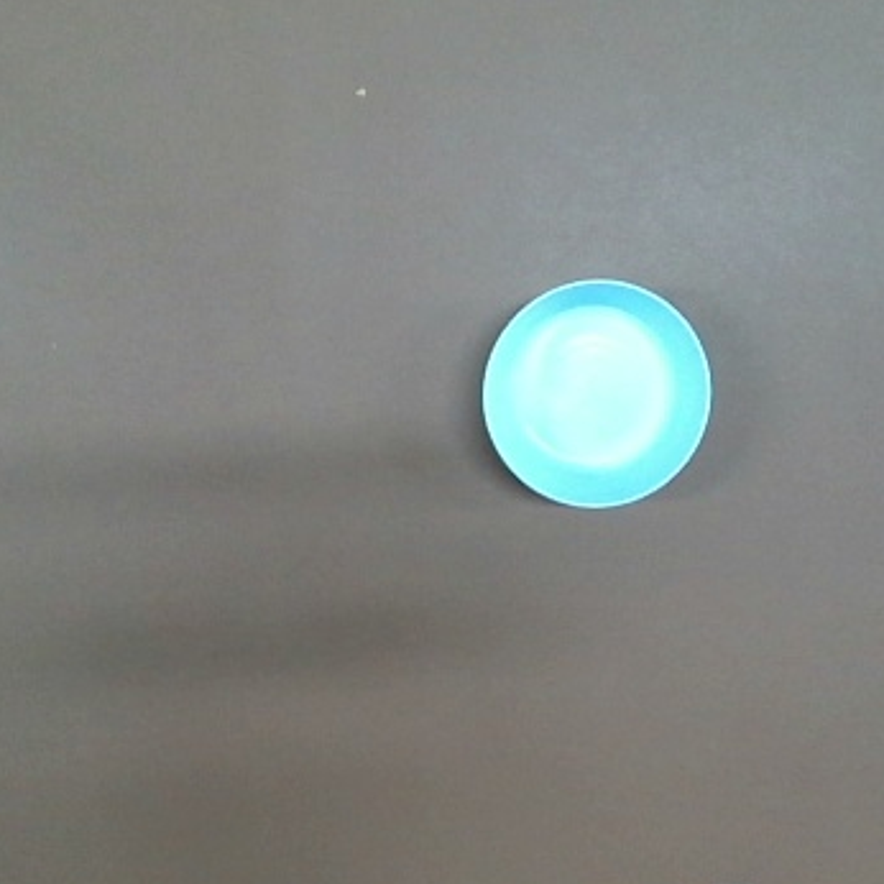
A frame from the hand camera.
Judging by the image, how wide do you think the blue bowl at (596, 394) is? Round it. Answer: My estimate is 13 centimeters.
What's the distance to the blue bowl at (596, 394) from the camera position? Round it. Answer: Maybe 56 centimeters.
